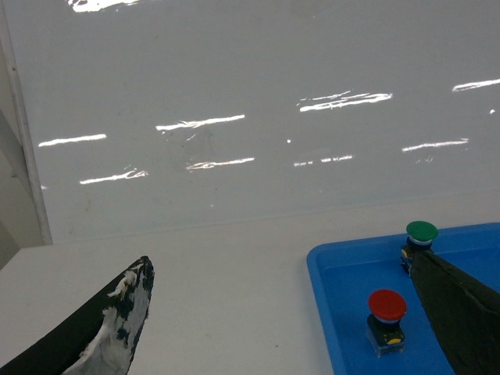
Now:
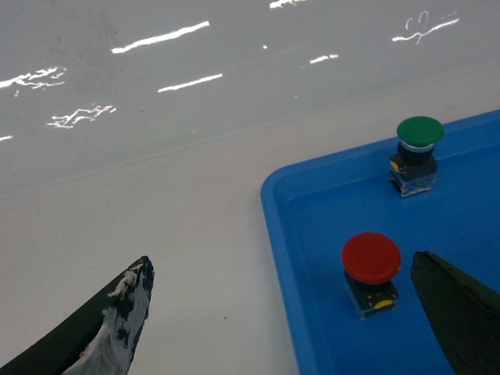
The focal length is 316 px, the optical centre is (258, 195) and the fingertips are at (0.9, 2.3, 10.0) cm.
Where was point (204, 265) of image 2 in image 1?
[259, 308]
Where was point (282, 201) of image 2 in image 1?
[321, 268]
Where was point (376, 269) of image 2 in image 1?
[390, 311]
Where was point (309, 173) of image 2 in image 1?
[342, 251]
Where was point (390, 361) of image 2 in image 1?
out of view
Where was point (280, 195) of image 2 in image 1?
[320, 264]
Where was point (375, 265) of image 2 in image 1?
[390, 309]
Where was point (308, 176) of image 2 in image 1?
[342, 252]
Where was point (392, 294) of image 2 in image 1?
[400, 334]
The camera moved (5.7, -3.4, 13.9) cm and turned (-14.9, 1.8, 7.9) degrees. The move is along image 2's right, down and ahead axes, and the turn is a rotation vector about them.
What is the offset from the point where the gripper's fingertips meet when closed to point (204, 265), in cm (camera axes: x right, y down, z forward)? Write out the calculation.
In image 1: (259, 308)
Lens distortion: small
Without the rotation = (259, 308) rotated by (14.9, -1.8, -7.9) degrees = (258, 221)
Disparity in x = 258 - 204 = 54 px
Pixels from centre = 258 - 258 = 0 px
Depth = (focal length * move right - pixels from centre * move ahead) / disparity = (316 * 5.7 - 0 * 13.9) / 54 = (1801.2 - 0) / 54 = 1801.2 / 54 = 33.4 cm
Right of the camera = (x - centre x) * depth / focal length = (204 - 258) * 33.4 / 316 = -5.7 cm
Down from the camera = (y - centre y) * depth / focal length = (265 - 195) * 33.4 / 316 = 7.4 cm
Offset = (right, down, depth) - fingertips = (-5.7, 7.4, 33.4) - (0.9, 2.3, 10.0) = (-6.6, 5.1, 23.4) cm
Between the fingers? no
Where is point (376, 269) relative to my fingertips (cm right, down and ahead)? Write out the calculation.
In image 1: (390, 311)
Lens distortion: small
Without the rotation = (390, 311) rotated by (14.9, -1.8, -7.9) degrees = (380, 206)
Disparity in y = 206 - 269 = -63 px
Pixels from centre = 206 - 195 = 11 px
Depth = (focal length * move down - pixels from centre * move ahead) / disparity = (316 * (-3.4) - 11 * 13.9) / (-63) = (-1074.4 - 152.9) / (-63) = -1227.3 / (-63) = 19.5 cm
Right of the camera = (x - centre x) * depth / focal length = (376 - 258) * 19.5 / 316 = 7.3 cm
Down from the camera = (y - centre y) * depth / focal length = (269 - 195) * 19.5 / 316 = 4.6 cm
Offset = (right, down, depth) - fingertips = (7.3, 4.6, 19.5) - (0.9, 2.3, 10.0) = (6.4, 2.3, 9.5) cm
Between the fingers? no
